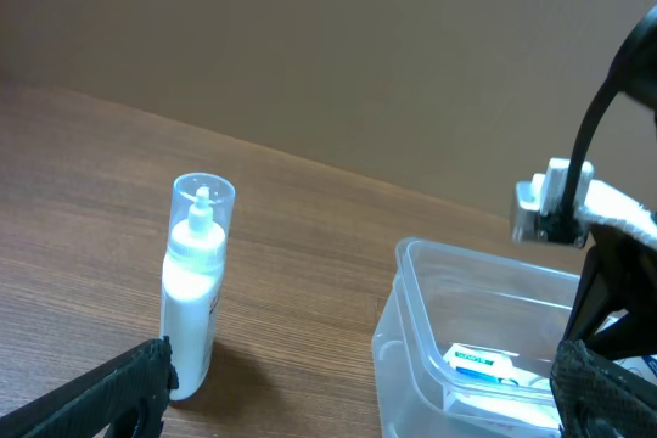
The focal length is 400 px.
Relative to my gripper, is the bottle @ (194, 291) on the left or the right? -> Left.
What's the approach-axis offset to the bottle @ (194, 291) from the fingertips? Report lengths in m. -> 0.090 meters.
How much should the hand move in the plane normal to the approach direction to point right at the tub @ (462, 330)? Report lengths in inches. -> Right 3.5 inches; down 6.8 inches.
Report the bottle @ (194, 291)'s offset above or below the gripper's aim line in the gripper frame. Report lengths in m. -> Down 0.047 meters.
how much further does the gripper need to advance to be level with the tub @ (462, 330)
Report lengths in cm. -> 20.5 centimeters.
